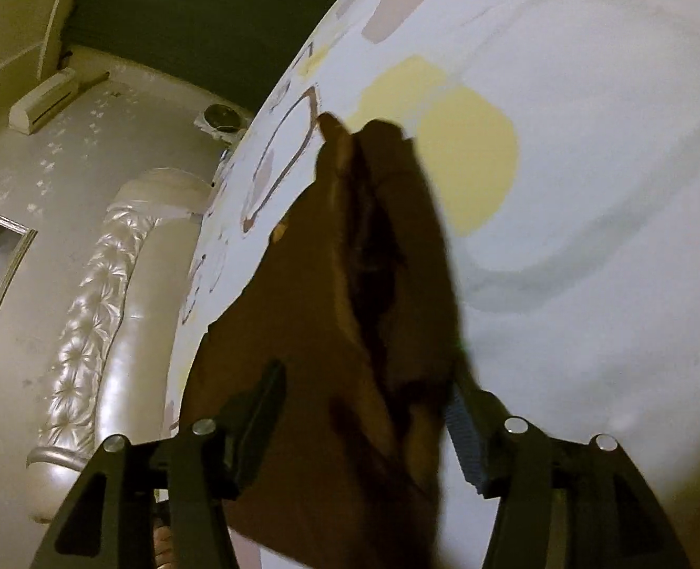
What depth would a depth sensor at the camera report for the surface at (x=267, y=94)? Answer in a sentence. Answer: From the viewpoint of this photo, the surface at (x=267, y=94) is 2.471 meters away.
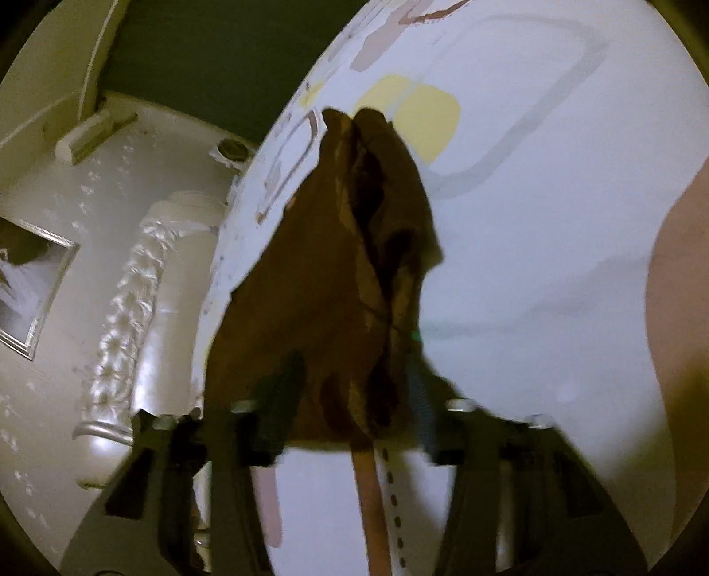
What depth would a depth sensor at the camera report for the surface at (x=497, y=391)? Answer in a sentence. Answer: From the viewpoint of this photo, the surface at (x=497, y=391) is 0.084 meters away.
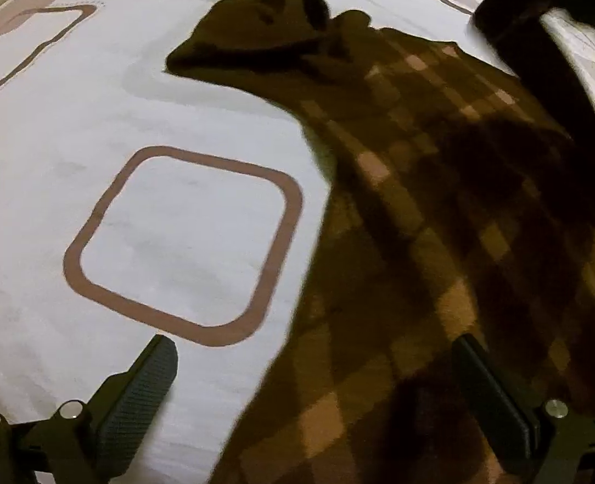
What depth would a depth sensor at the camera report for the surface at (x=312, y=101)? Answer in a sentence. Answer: From the viewpoint of this photo, the surface at (x=312, y=101) is 0.207 meters away.
